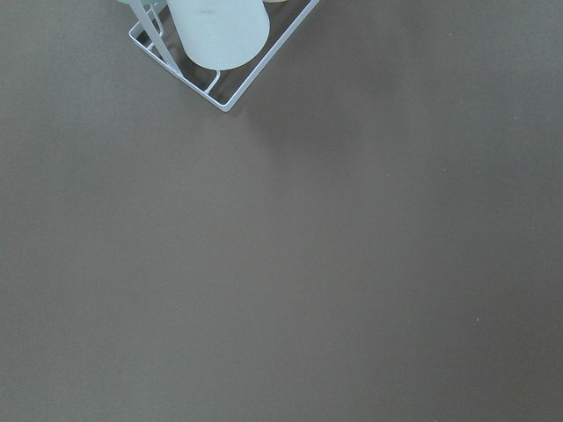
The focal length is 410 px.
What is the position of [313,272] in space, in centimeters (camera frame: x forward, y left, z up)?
(39.5, -3.1, -5.8)

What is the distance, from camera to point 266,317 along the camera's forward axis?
390 mm

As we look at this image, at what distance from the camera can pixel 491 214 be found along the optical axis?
15.62 inches

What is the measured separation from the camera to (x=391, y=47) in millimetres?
424

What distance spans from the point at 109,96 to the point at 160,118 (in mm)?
60

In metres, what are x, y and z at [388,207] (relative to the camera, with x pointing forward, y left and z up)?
(0.401, -0.104, 0.005)

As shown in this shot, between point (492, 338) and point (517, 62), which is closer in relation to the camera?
point (492, 338)

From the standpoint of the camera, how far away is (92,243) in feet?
1.331

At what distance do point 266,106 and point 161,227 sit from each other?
161 millimetres

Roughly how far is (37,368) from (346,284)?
1.007 feet

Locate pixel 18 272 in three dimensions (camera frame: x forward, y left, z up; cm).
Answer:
(40.4, 26.1, -5.9)

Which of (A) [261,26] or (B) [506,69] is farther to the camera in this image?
(B) [506,69]

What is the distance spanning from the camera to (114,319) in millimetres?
395

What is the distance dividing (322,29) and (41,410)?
1.536 feet

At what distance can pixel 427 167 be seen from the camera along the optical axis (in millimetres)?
405

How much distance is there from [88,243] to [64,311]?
0.228 ft

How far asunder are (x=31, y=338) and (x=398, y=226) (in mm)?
372

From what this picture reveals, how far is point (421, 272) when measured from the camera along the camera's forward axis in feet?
1.284

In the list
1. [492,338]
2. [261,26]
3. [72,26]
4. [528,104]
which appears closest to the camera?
[261,26]

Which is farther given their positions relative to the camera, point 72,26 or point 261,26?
point 72,26

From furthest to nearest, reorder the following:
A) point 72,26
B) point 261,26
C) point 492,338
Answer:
point 72,26
point 492,338
point 261,26

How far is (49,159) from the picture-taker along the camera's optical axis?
41.9cm

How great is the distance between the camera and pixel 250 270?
15.64 inches
